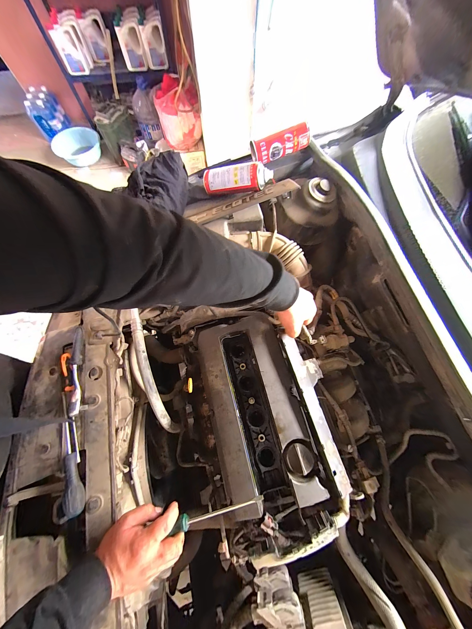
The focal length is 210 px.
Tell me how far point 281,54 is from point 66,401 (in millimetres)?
1704

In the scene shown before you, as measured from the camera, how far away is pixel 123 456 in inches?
20.25

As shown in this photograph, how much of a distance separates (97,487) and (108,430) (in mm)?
99

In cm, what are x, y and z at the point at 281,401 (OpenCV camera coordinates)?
(10.2, 19.4, 46.3)

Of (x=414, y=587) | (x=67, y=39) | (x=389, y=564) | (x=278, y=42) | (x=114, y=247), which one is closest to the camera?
(x=114, y=247)

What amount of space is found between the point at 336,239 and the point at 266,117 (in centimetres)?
107.0

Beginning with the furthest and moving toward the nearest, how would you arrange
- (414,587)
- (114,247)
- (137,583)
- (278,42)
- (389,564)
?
(278,42)
(389,564)
(414,587)
(137,583)
(114,247)

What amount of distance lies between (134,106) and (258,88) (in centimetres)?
100.3

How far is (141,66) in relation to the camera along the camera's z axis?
144.4 centimetres

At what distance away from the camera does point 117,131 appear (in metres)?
1.61

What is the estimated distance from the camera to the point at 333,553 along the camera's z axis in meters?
0.57

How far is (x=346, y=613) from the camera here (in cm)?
38.5

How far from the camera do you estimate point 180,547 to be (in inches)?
14.44

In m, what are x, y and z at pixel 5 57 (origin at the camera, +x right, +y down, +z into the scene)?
(-1.703, -1.900, 1.538)

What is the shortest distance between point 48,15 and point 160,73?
74.5 cm

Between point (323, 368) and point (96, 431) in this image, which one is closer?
point (96, 431)

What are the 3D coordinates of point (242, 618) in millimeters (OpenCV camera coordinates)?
(12, 607, 415)

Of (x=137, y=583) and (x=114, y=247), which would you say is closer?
(x=114, y=247)

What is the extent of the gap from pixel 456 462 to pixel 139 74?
2.52 meters

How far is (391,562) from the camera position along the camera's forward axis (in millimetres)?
448

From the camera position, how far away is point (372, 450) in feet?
1.89

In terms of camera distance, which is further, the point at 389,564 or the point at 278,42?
the point at 278,42

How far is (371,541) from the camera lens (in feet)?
1.61
